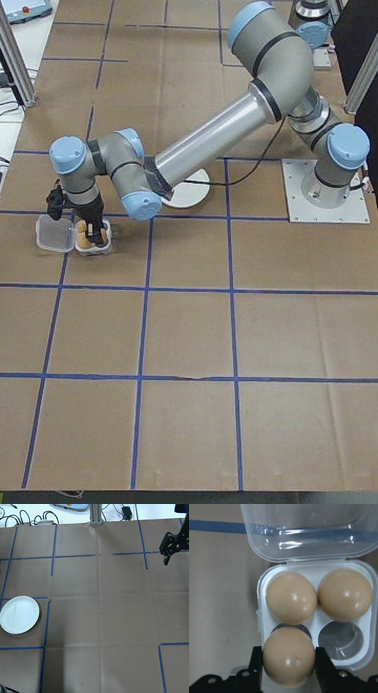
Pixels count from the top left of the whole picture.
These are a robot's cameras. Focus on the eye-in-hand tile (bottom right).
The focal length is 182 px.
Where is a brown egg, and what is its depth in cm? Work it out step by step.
Pixel: (289, 657)
Edges: (262, 652), (314, 660)
Apparent size = √((314 - 262)² + (660 - 652)²) = 53 px
Actual size ≈ 3.9 cm
Distance = focal length · actual size / apparent size = 182 · 3.9 / 53 = 13.4 cm
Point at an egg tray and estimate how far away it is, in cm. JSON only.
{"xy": [364, 622], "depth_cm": 16.1}
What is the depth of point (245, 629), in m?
0.209
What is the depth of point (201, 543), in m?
0.191
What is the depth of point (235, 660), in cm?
22.0
